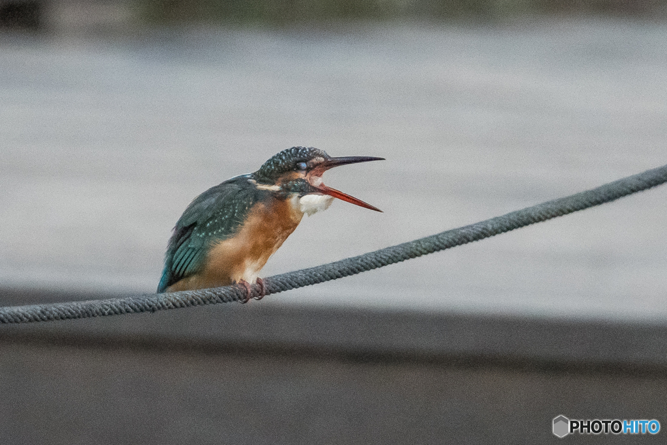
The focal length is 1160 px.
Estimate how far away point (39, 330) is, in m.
0.862
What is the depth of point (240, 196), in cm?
64.0
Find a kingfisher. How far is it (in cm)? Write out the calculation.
Position in the image: (249, 221)
Edge pixels: (157, 287), (373, 157)
Apparent size = √((373 − 157)² + (287 − 157)²) = 252 px
Physical size ≈ 14.0 cm
Distance = focal length × physical size ÷ apparent size = 1160 × 14.0 ÷ 252 = 64.4 cm
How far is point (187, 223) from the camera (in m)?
0.673
